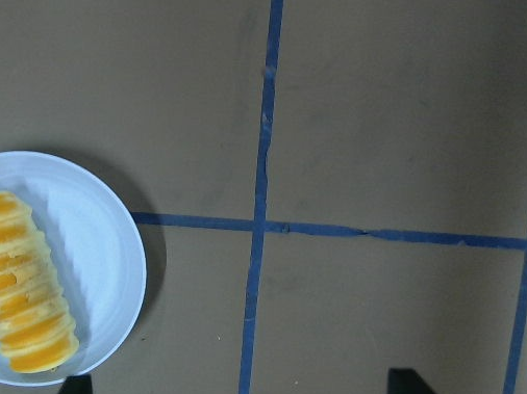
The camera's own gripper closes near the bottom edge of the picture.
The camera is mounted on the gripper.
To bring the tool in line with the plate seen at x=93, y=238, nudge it left.
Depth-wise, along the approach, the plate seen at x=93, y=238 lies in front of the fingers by 259mm.
